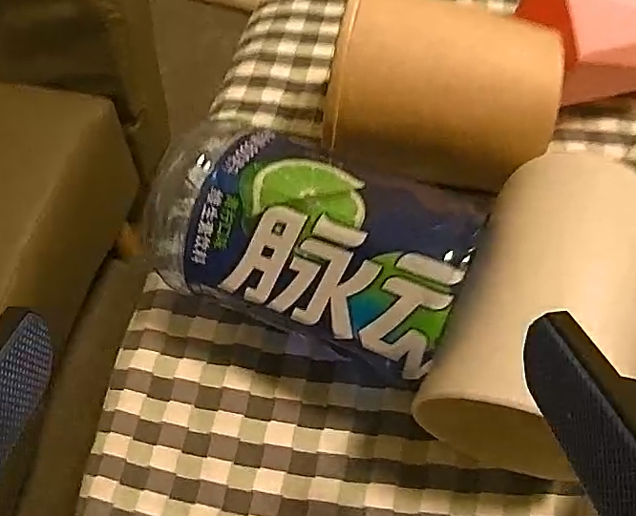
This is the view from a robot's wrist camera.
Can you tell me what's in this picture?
A plastic drink bottle with a lime on its label lies on a checked cloth beside a brown paper cup, a cream-coloured cylindrical object and a partly visible red and pink object, with dark gripper fingers at the edges.
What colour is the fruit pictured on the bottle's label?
The fruit on the label is green.
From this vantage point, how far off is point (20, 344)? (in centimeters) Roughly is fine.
10 cm
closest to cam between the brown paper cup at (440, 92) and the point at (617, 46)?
The brown paper cup
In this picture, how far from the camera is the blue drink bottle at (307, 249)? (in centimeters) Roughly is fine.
18 cm
